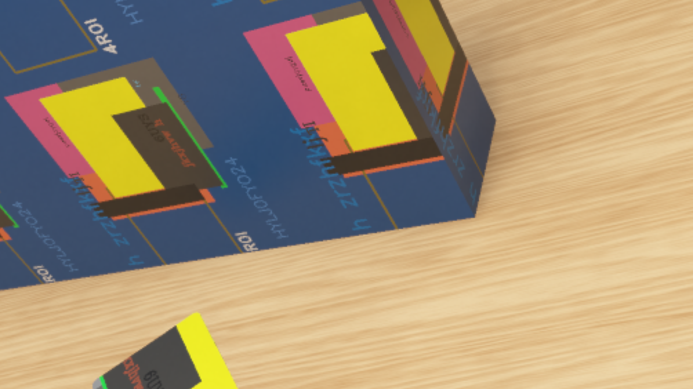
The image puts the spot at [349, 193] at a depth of 450mm.
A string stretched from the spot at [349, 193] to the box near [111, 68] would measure 103mm.
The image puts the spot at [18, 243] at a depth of 525mm.
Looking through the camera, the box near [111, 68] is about 431mm away.
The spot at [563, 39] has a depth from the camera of 503mm.
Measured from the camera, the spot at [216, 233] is 487mm away.
